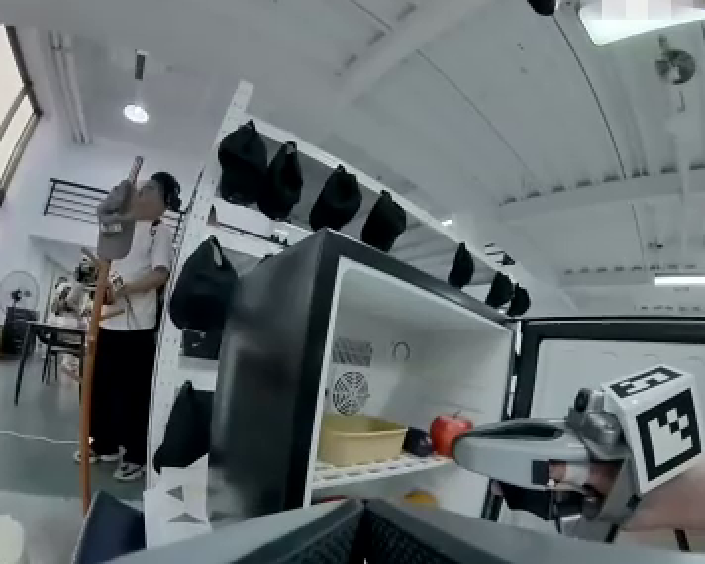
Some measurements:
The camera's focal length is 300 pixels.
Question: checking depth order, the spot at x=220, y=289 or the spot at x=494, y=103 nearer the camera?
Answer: spot at x=220, y=289

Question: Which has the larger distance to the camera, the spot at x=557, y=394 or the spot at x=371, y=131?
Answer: spot at x=371, y=131

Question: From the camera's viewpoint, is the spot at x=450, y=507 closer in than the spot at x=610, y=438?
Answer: Nope

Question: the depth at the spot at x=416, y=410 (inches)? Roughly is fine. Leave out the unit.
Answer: 22

